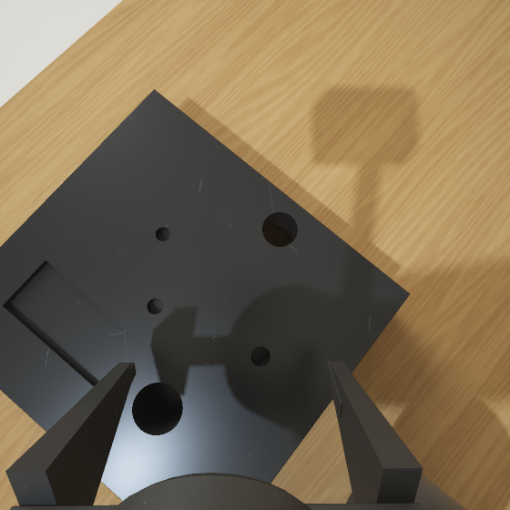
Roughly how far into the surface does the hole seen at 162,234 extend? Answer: about 0.7 cm
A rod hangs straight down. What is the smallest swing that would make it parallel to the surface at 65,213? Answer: about 90°
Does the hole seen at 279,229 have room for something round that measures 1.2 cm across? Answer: yes
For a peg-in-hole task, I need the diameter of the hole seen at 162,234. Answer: about 0.8 cm
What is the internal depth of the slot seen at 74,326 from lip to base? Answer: about 0.4 cm
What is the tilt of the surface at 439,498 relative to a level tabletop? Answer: about 87°
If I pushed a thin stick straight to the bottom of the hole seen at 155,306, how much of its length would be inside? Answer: about 0.6 cm
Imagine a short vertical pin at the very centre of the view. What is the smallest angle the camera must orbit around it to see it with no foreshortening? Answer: about 81°
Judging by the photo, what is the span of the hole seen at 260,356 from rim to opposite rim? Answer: about 1.0 cm
